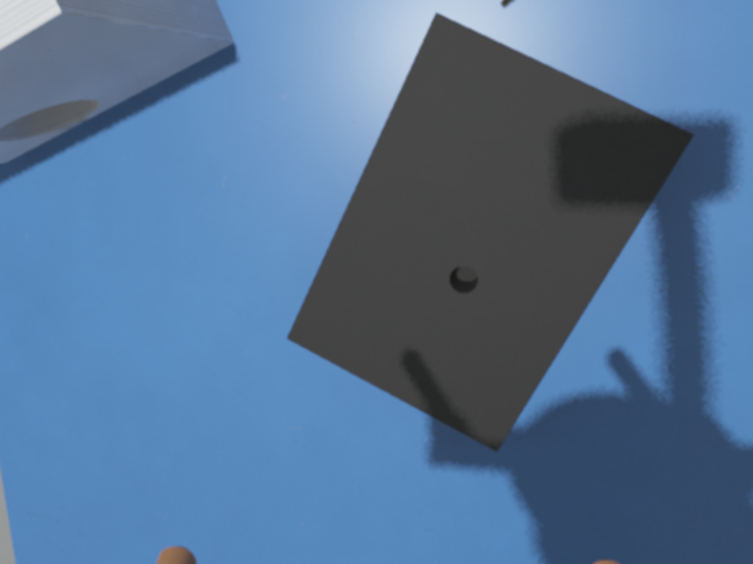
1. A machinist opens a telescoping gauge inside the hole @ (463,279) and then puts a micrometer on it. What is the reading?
0.5in
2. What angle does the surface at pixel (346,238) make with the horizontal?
0°
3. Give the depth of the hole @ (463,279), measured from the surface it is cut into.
0.7in
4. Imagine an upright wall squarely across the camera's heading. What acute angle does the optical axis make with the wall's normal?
69°
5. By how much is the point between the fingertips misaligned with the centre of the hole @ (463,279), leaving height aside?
0.3in
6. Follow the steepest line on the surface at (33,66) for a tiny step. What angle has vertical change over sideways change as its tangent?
90°
